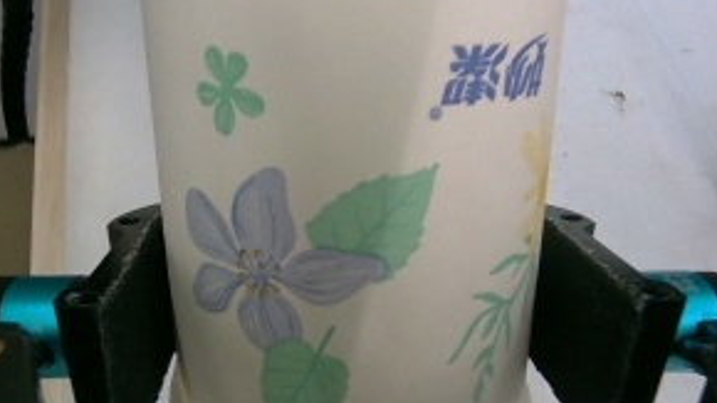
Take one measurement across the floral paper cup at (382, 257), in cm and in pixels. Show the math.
Real size ≈ 5.8 cm
Opposite edges: (169, 257), (535, 257)
Size in the image = 535 − 169 = 366 px
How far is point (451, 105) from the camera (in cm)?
6.7
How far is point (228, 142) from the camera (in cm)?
7.3
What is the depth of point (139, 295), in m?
0.086
